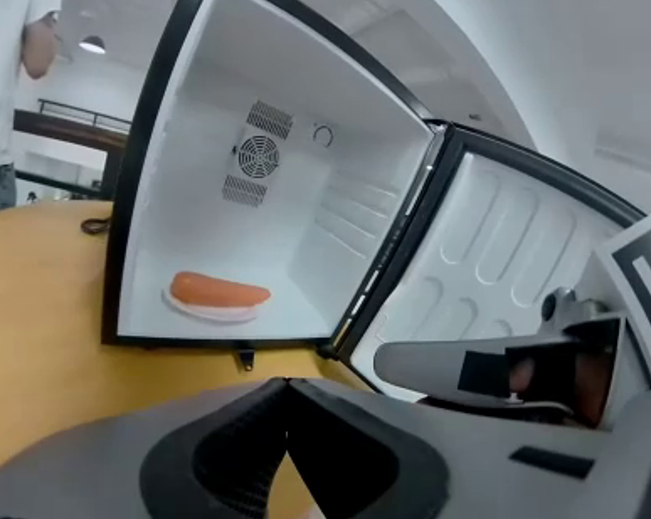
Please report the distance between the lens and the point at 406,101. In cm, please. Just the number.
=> 32.3
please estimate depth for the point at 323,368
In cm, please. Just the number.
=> 45.8
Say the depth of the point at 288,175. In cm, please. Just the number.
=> 49.9
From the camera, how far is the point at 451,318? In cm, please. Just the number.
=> 36.8
